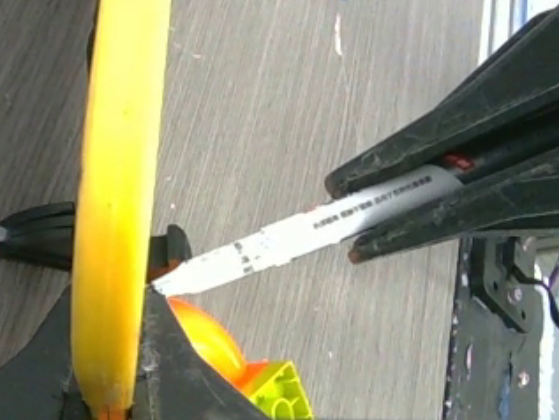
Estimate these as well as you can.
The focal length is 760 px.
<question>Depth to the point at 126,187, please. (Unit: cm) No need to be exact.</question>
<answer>7</answer>
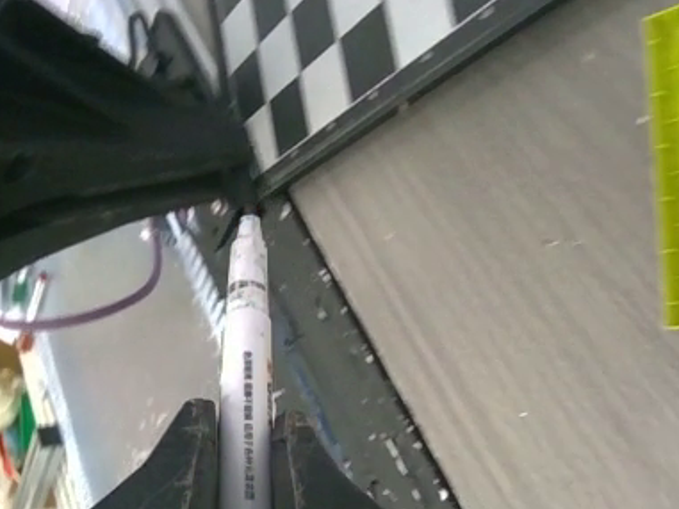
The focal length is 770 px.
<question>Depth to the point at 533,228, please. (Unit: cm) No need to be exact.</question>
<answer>33</answer>
